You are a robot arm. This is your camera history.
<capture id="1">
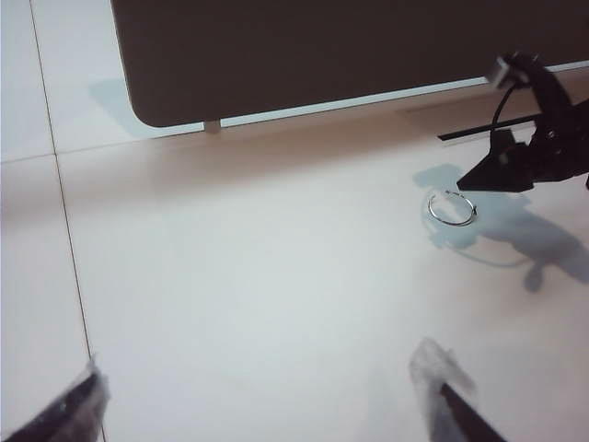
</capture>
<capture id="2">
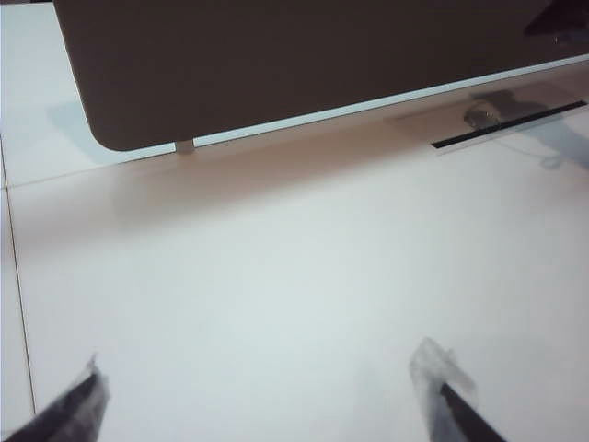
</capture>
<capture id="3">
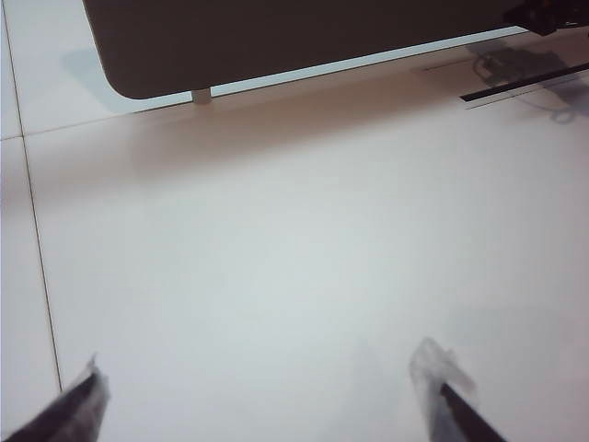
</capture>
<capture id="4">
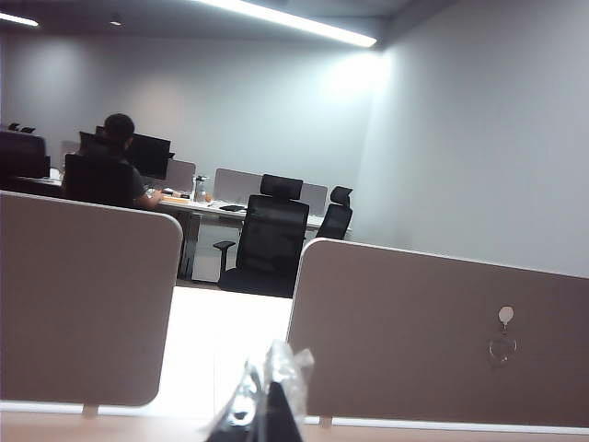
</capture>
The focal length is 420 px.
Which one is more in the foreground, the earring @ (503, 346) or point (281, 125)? The earring @ (503, 346), it seems.
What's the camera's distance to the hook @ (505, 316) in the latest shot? Estimated at 79.6 centimeters.
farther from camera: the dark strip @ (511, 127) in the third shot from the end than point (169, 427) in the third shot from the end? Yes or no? yes
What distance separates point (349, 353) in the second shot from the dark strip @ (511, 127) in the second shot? Around 49.7 centimeters, point to point.
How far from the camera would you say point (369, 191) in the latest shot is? 455.7 centimeters from the camera.
